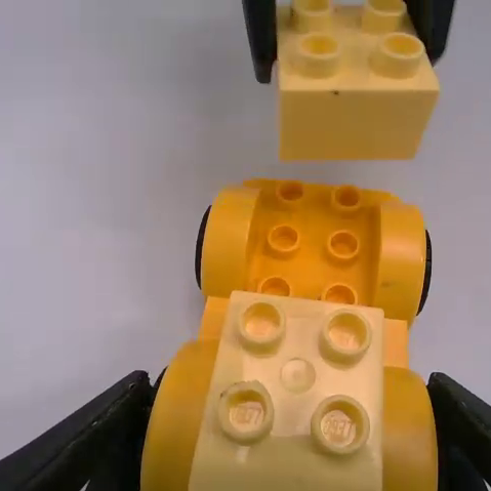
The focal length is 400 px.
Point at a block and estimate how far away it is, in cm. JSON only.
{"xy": [353, 120], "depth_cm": 8.3}
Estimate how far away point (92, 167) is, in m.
0.15
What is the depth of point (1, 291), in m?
0.13
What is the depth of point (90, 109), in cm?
17.2
